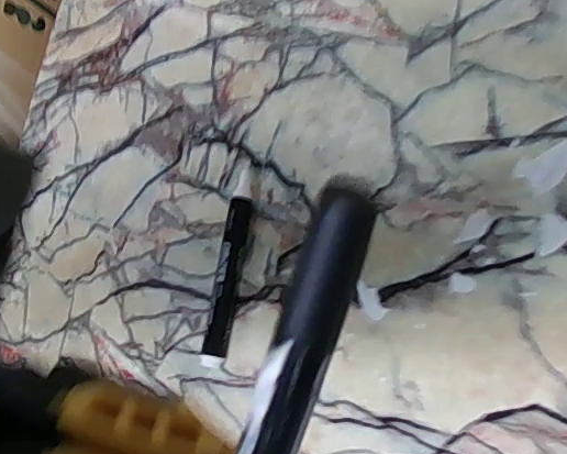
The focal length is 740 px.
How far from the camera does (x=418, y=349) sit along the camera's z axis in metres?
0.379

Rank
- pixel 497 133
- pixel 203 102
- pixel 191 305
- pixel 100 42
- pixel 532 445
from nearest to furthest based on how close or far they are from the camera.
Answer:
pixel 532 445
pixel 497 133
pixel 191 305
pixel 203 102
pixel 100 42

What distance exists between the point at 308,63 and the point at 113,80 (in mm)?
247

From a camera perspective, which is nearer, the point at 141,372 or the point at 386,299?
the point at 386,299

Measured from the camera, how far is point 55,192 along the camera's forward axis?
0.679 m

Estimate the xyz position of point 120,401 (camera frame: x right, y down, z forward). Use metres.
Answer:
(-0.048, 0.052, 0.211)

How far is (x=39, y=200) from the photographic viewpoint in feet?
2.296

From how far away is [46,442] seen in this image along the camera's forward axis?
0.194 meters

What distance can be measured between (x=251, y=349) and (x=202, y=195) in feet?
0.420

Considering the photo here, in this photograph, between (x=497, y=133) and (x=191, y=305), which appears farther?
(x=191, y=305)

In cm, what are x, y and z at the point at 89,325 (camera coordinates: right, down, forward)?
(-15.6, 8.1, 58.3)

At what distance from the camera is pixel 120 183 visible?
0.609 metres

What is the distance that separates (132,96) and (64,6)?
0.245 meters

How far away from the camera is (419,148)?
415mm

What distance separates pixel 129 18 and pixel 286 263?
1.151 ft

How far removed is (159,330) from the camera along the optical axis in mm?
522

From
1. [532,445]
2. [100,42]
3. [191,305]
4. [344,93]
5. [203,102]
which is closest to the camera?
[532,445]

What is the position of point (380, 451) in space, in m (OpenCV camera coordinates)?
(0.050, 0.119, 0.376)

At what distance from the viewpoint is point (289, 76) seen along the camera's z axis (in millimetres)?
506

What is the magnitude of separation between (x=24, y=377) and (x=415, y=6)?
1.121 ft

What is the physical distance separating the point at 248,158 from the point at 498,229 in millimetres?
201

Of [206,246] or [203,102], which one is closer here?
[206,246]

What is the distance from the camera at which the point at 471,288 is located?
367 mm
